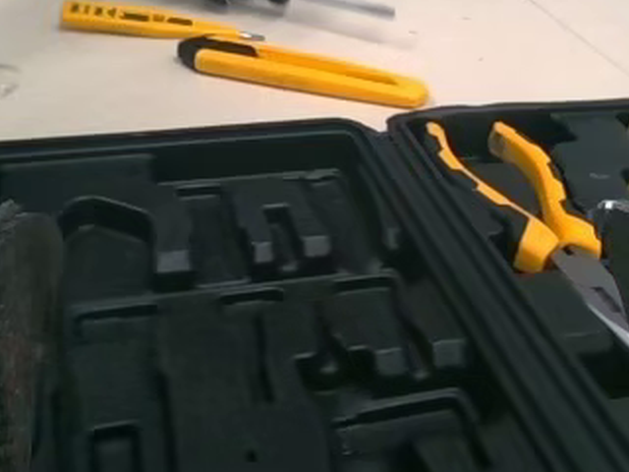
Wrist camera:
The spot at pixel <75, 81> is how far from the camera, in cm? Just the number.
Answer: 40.9
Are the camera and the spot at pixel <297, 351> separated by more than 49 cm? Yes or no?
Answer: no
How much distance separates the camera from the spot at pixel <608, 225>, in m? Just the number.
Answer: 0.105
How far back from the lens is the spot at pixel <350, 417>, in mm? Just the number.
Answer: 235
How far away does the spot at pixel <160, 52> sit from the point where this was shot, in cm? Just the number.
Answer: 44.3
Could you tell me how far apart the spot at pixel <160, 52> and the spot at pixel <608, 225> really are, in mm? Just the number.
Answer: 378
